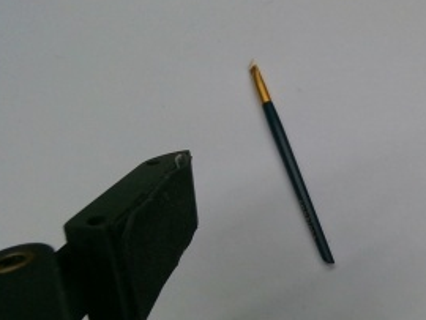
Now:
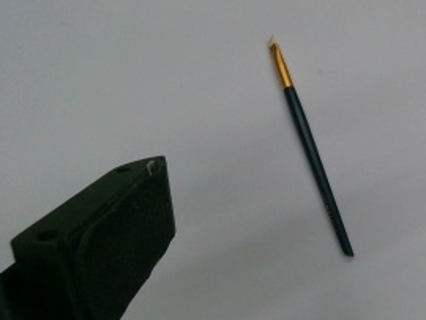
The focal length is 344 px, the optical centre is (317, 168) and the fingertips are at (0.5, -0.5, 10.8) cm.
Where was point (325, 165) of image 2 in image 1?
[303, 172]
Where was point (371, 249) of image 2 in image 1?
[353, 255]
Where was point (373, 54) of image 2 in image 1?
[349, 72]
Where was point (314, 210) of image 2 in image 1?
[292, 217]
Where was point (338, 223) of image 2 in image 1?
[317, 230]
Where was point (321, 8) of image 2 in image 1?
[299, 36]
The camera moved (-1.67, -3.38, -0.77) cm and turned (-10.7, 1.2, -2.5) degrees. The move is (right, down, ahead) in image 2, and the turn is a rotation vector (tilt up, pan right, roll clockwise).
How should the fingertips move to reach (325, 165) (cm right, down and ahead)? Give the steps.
Same point in image 1: (303, 172)
Lens distortion: small
Corrected for the turn = (303, 172) rotated by (10.7, -1.2, 2.5) degrees = (297, 106)
Disparity in y = 106 - 165 = -59 px
Pixels from centre = 106 - 168 = -62 px
Depth = (focal length * move down - pixels from centre * move ahead) / disparity = (344 * (-3.38) - (-62) * (-0.77)) / (-59) = (-1162.72 - 47.74) / (-59) = -1210.46 / (-59) = 20.5 cm
Right of the camera = (x - centre x) * depth / focal length = (325 - 317) * 20.5 / 344 = 0.5 cm
Down from the camera = (y - centre y) * depth / focal length = (165 - 168) * 20.5 / 344 = -0.2 cm
From the fingertips = (right, down, depth) - fingertips = (0.5, -0.2, 20.5) - (0.5, -0.5, 10.8) = (0.0, 0.3, 9.7) cm
Between the fingers? no
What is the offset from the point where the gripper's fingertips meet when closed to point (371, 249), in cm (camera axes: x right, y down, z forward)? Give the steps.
Same point in image 1: (353, 255)
Lens distortion: small
Corrected for the turn = (353, 255) rotated by (10.7, -1.2, 2.5) degrees = (342, 190)
Disparity in y = 190 - 249 = -59 px
Pixels from centre = 190 - 168 = 22 px
Depth = (focal length * move down - pixels from centre * move ahead) / disparity = (344 * (-3.38) - 22 * (-0.77)) / (-59) = (-1162.72 - (-16.94)) / (-59) = -1145.78 / (-59) = 19.4 cm
Right of the camera = (x - centre x) * depth / focal length = (371 - 317) * 19.4 / 344 = 3.0 cm
Down from the camera = (y - centre y) * depth / focal length = (249 - 168) * 19.4 / 344 = 4.6 cm
From the fingertips = (right, down, depth) - fingertips = (3.0, 4.6, 19.4) - (0.5, -0.5, 10.8) = (2.5, 5.1, 8.6) cm
Between the fingers? no
